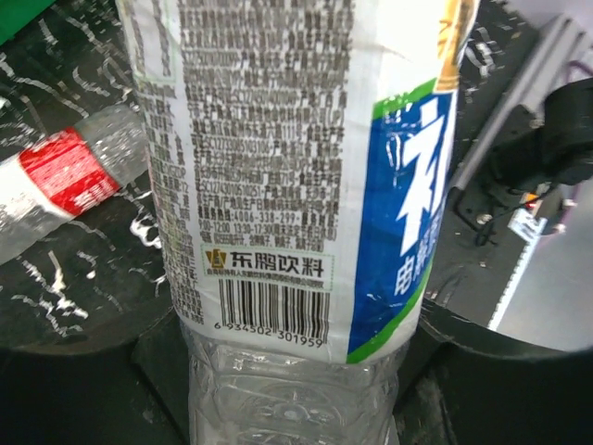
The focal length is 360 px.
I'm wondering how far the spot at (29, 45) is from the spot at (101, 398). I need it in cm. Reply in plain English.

approx 40.8 cm

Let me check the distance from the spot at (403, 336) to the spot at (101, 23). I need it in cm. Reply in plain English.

It comes to 42.7 cm.

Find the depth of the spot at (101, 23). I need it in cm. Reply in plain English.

Around 36.2 cm.

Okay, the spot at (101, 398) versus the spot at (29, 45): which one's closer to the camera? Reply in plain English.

It looks like the spot at (101, 398) is nearer.

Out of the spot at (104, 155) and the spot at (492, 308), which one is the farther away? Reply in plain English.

The spot at (492, 308) is further.

